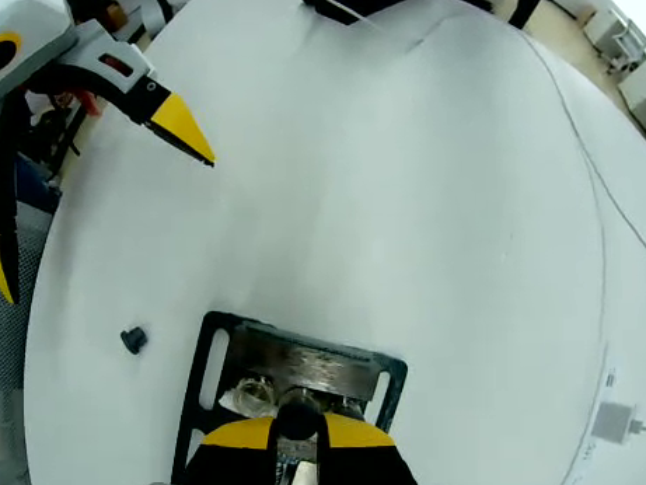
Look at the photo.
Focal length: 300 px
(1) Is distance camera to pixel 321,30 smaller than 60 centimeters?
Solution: Yes.
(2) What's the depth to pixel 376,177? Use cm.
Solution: Approximately 21.2 centimeters.
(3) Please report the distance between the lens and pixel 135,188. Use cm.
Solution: Approximately 19.9 centimeters.
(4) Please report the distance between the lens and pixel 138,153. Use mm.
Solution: Approximately 207 millimeters.
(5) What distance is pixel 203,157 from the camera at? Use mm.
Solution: Approximately 156 millimeters.
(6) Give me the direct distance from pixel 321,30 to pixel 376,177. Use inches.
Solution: Approximately 7.3 inches.
